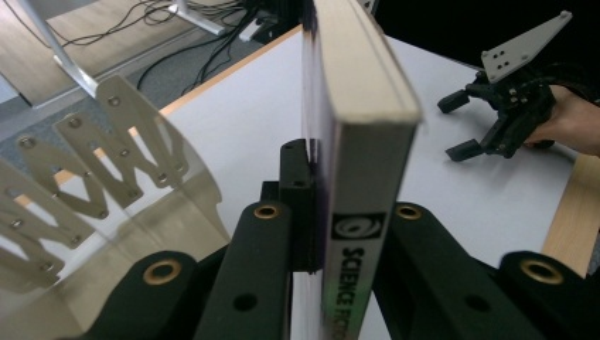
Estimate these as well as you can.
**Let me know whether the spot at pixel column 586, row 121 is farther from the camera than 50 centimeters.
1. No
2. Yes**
1

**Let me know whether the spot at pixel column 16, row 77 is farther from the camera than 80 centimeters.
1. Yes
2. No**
1

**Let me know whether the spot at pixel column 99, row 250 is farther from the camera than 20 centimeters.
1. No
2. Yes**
2

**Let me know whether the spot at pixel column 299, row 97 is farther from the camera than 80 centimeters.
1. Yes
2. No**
2

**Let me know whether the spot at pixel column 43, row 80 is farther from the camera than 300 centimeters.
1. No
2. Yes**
1

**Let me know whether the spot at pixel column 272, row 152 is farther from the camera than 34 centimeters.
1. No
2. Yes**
2

